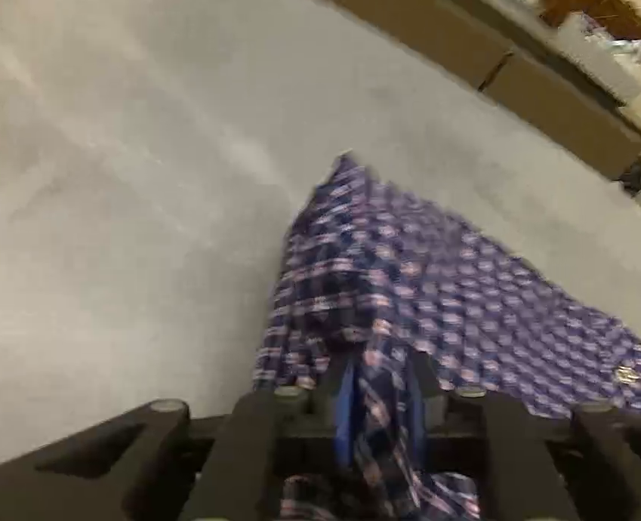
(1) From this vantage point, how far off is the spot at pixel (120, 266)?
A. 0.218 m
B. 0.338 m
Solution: A
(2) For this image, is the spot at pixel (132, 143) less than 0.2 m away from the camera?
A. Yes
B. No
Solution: B
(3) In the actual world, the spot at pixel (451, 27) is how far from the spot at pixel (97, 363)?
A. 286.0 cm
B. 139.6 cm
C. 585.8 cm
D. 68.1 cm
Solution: B
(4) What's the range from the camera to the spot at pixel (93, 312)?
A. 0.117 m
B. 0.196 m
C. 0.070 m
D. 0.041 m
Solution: B
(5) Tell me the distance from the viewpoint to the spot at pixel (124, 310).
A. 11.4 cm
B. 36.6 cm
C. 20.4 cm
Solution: C
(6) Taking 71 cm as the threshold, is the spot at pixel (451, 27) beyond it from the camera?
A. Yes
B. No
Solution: A
